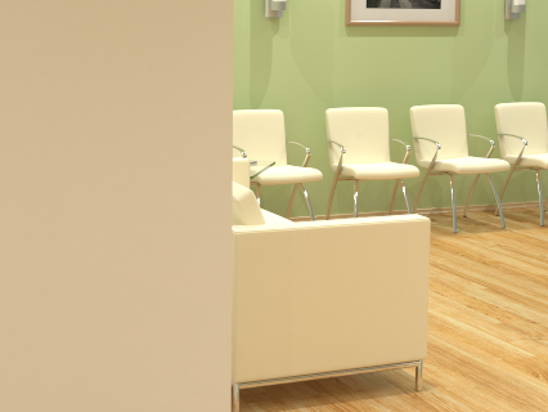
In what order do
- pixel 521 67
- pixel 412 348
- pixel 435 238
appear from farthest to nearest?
1. pixel 521 67
2. pixel 435 238
3. pixel 412 348

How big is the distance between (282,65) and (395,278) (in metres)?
3.90

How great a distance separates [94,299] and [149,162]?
483 millimetres

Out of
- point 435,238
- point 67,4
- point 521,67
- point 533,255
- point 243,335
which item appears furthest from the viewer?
point 521,67

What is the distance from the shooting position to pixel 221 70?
3803 millimetres

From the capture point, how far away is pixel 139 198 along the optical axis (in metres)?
3.76

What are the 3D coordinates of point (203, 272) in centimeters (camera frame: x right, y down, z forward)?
(-24, 22, 389)

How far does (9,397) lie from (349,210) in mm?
5300

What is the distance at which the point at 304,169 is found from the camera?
7864mm

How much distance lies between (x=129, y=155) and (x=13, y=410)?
0.90 metres

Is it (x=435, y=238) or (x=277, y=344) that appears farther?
(x=435, y=238)

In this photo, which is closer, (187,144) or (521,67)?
(187,144)

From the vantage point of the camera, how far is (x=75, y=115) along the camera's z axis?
11.9ft

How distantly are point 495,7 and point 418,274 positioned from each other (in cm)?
478

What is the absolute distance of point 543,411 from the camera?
182 inches

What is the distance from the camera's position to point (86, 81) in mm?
3625

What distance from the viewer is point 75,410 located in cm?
379

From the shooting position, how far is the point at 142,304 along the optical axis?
3824 millimetres

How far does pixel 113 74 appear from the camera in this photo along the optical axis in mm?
3656

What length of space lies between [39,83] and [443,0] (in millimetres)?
5749

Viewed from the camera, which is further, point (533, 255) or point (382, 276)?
point (533, 255)

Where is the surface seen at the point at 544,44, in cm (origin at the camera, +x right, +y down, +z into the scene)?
(220, -131, 924)

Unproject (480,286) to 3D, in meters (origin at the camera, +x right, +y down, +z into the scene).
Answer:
(1.21, 0.47, 6.71)
